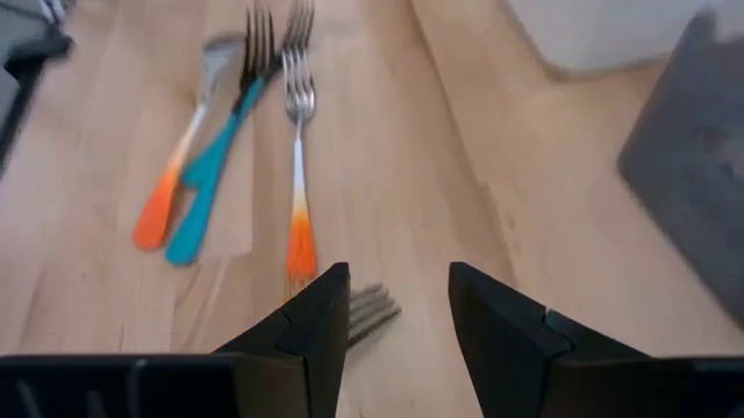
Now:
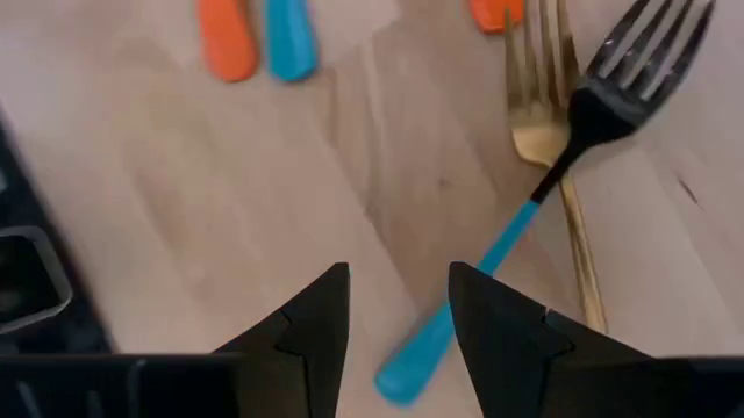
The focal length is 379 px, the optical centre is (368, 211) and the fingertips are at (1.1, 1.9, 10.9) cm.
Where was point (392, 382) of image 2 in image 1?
out of view
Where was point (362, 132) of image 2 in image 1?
[194, 313]
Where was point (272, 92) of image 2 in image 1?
[161, 266]
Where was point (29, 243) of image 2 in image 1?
out of view
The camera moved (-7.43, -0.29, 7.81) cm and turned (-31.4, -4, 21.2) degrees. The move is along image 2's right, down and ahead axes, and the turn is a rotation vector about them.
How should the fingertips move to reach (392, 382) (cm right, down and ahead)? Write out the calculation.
In image 1: out of view, so can't triangulate
Estimated depth ~ 14.8 cm
Right of the camera = (x - centre x) * depth / focal length = (392 - 368) * 14.8 / 379 = 0.9 cm
Down from the camera = (y - centre y) * depth / focal length = (382 - 211) * 14.8 / 379 = 6.7 cm
From the fingertips = (right, down, depth) - fingertips = (0.9, 6.7, 14.8) - (1.1, 1.9, 10.9) = (-0.2, 4.8, 3.9) cm
Between the fingers? no
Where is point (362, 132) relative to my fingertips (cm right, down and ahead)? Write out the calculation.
In image 1: (194, 313)
Lens distortion: small
Corrected for the turn = (194, 313) rotated by (31.4, 4, -21.2) degrees = (238, 154)
Disparity in x = 238 - 362 = -124 px
Pixels from centre = 238 - 368 = -130 px
Depth = (focal length * move right - pixels from centre * move ahead) / disparity = (379 * (-7.43) - (-130) * 7.81) / (-124) = (-2815.97 - (-1015.3)) / (-124) = -1800.67 / (-124) = 14.5 cm
Right of the camera = (x - centre x) * depth / focal length = (362 - 368) * 14.5 / 379 = -0.2 cm
Down from the camera = (y - centre y) * depth / focal length = (132 - 211) * 14.5 / 379 = -3.0 cm
From the fingertips = (right, down, depth) - fingertips = (-0.2, -3.0, 14.5) - (1.1, 1.9, 10.9) = (-1.3, -4.9, 3.6) cm
Between the fingers? no
